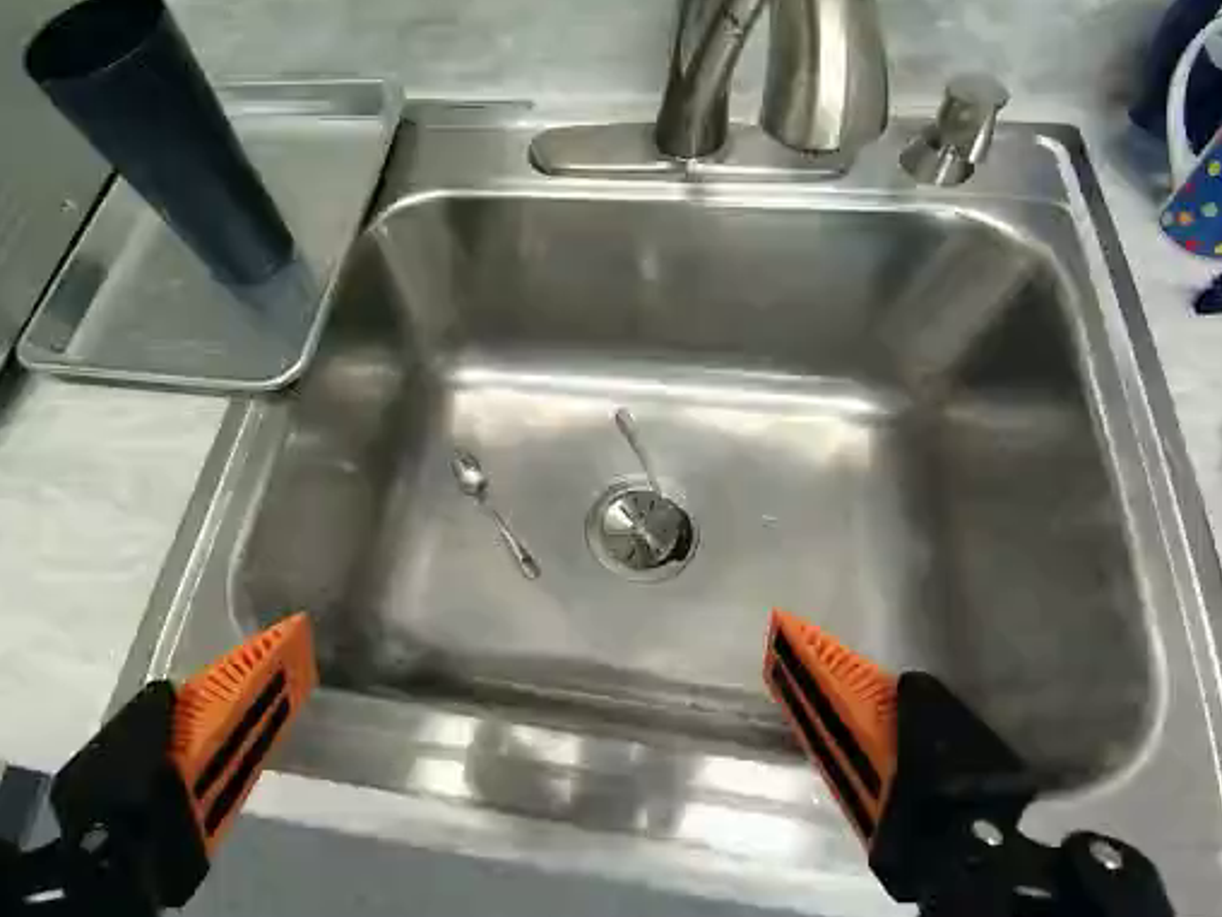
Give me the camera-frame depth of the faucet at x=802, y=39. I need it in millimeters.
226 millimeters
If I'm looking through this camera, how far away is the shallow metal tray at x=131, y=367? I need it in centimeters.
43.5 centimeters
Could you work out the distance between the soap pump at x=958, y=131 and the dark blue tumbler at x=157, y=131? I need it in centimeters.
53.8 centimeters
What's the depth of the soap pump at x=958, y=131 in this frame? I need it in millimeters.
404 millimeters
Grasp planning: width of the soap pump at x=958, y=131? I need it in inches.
1.8 inches
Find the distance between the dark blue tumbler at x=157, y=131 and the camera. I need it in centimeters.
34.2 centimeters
